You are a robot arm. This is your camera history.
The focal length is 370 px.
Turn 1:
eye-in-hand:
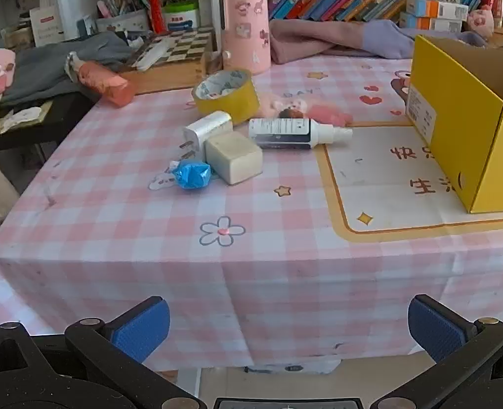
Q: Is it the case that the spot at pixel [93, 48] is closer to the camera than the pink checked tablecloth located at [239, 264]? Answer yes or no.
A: No
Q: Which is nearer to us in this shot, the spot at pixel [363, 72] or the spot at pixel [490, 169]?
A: spot at pixel [490, 169]
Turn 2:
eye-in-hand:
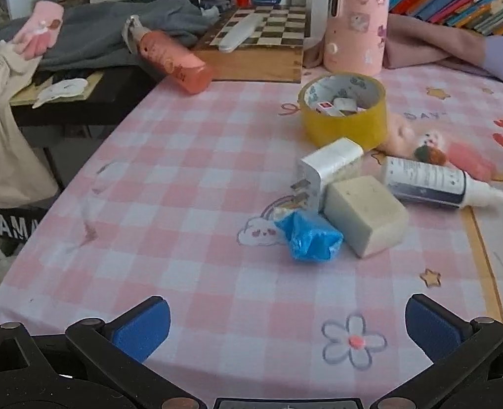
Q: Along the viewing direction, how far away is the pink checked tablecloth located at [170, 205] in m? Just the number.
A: 0.301
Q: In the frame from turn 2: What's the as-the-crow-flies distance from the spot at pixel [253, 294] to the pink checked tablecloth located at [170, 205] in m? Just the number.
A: 0.111
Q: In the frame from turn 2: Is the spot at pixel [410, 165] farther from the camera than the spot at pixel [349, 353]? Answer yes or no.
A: Yes
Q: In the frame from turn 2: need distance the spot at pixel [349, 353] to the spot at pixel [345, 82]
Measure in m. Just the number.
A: 0.274
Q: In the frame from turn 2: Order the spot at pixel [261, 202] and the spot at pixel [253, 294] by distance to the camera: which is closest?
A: spot at pixel [253, 294]
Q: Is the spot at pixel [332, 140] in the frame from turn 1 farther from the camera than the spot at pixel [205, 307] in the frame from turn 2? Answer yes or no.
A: Yes
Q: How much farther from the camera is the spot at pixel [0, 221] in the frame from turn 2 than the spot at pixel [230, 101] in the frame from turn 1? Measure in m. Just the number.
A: 0.450
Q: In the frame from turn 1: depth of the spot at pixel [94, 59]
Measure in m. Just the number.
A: 0.609
